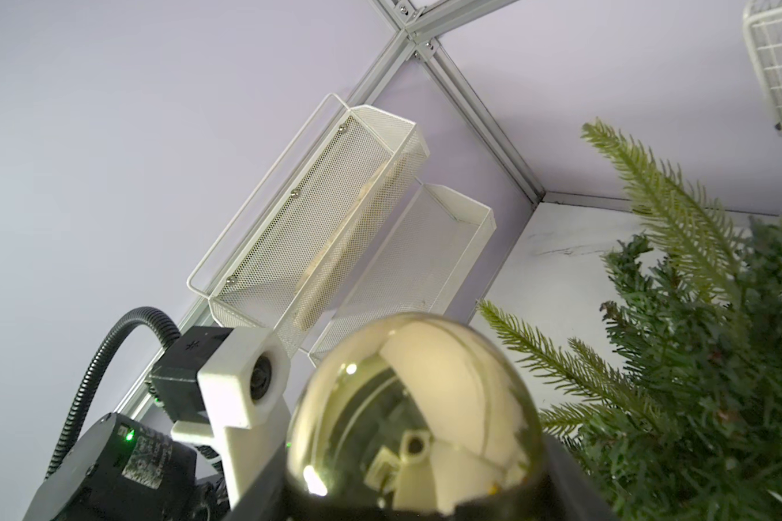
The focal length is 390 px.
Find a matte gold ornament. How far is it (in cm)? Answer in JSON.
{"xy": [415, 455], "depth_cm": 6.5}
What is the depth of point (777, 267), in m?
0.131
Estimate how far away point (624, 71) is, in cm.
46.2
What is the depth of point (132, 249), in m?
0.485
